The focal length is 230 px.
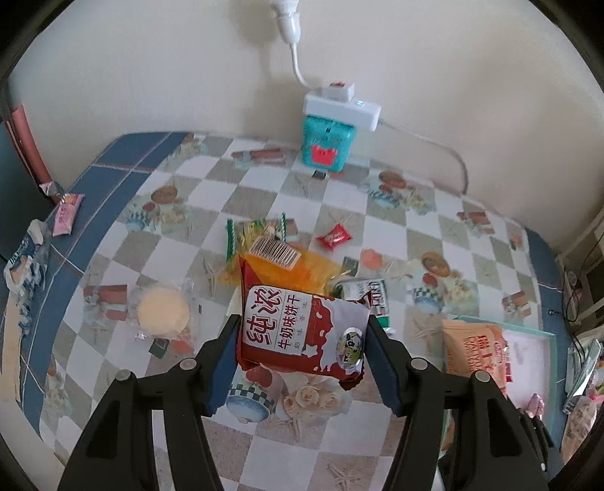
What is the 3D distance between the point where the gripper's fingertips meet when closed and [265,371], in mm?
119

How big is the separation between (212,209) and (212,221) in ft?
0.075

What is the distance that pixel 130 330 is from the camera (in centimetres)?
21.3

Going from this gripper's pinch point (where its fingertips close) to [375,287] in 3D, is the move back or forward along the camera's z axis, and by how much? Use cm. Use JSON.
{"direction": "forward", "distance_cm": 11.3}

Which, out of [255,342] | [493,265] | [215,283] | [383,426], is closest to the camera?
[255,342]

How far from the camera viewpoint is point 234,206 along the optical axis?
12.61 inches

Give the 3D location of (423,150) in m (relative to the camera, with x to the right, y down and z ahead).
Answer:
(0.231, -0.206, 0.358)

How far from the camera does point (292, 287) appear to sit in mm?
202

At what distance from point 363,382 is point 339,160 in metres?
0.326

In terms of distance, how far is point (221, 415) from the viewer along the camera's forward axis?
0.184 meters

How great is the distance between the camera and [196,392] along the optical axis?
0.061m

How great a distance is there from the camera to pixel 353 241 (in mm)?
304

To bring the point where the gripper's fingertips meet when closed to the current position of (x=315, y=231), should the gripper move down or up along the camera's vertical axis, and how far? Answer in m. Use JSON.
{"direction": "up", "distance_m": 0.072}

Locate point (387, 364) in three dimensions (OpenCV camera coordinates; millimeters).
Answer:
(31, 38, 73)

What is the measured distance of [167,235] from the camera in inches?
11.26

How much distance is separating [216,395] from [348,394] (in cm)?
18.6

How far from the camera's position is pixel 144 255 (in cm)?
26.6

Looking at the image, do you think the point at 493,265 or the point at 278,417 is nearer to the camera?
the point at 278,417

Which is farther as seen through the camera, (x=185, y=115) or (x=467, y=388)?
(x=185, y=115)

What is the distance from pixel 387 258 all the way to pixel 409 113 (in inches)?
10.15

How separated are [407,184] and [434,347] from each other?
0.288 metres

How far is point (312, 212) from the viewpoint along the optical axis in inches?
12.80

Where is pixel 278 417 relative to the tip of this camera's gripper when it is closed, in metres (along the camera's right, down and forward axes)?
(-0.022, 0.120, 0.059)

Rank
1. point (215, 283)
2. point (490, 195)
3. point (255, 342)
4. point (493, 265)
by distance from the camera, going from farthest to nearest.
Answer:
point (490, 195) > point (493, 265) > point (215, 283) > point (255, 342)

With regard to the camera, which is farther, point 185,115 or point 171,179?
point 185,115

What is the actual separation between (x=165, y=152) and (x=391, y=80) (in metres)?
0.449

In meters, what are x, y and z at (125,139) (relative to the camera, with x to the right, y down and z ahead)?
(-0.476, -0.327, 0.429)
